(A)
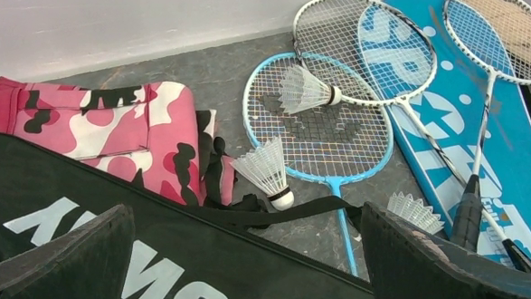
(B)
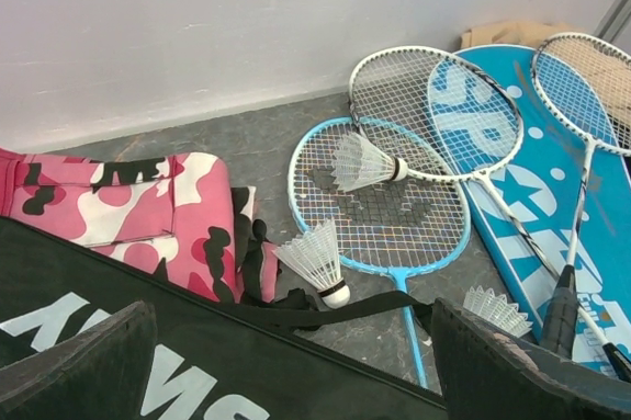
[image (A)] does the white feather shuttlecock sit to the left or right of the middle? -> right
